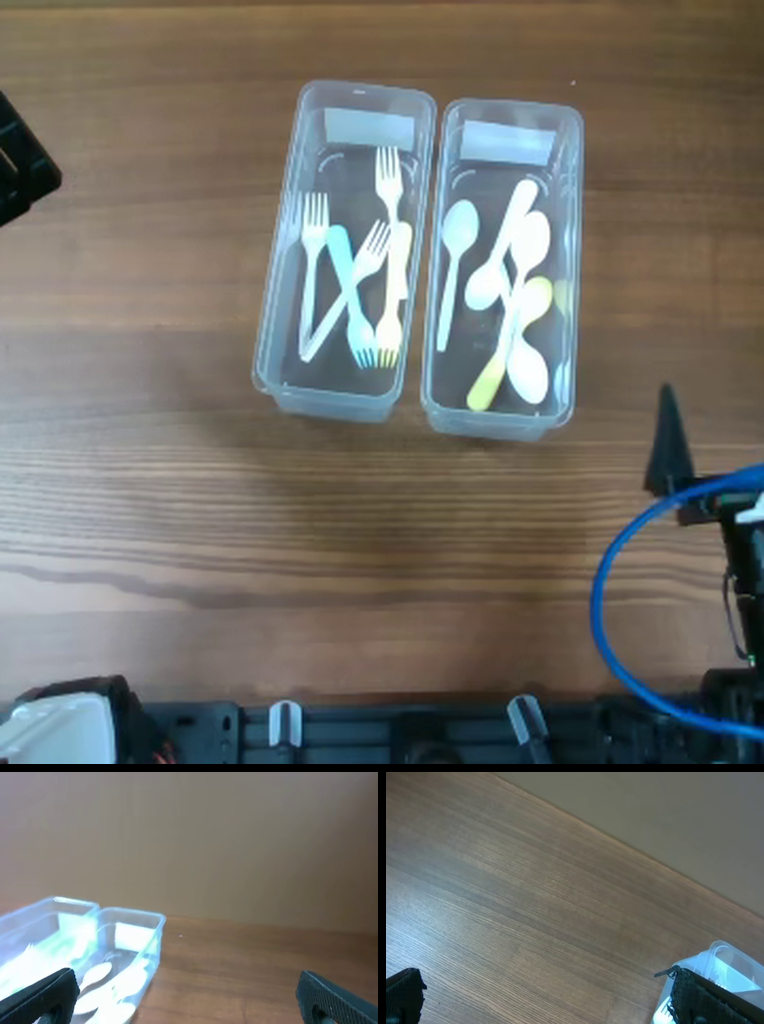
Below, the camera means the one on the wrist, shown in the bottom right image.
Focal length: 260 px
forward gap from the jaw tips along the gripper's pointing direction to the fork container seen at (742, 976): 21.6 cm
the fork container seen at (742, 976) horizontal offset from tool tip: 28.6 cm right
